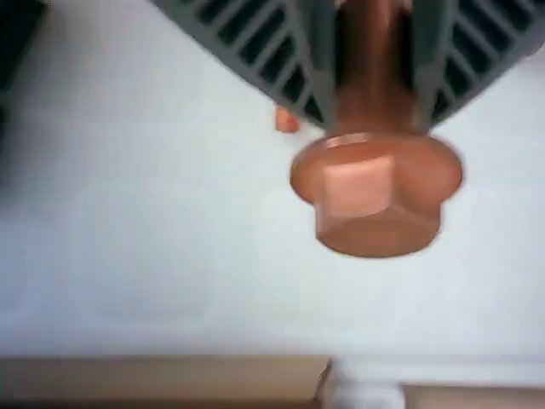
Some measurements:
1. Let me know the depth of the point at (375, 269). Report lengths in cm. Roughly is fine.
29 centimeters
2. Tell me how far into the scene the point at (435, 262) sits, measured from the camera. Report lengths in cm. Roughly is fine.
29 centimeters
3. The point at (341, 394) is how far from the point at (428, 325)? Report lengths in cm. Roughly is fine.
8 centimeters
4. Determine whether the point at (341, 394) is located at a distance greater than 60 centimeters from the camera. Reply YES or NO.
NO
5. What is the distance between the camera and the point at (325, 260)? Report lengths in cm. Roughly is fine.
29 centimeters
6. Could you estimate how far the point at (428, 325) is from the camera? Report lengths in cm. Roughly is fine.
29 centimeters
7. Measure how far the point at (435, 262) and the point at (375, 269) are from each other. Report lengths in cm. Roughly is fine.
5 centimeters
